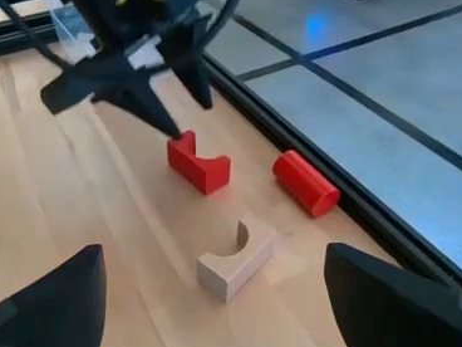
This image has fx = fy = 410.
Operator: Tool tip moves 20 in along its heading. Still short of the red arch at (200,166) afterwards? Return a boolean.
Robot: false
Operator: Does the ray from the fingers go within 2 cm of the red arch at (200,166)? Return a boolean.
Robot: false
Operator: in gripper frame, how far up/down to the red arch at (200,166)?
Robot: down 1.9 in
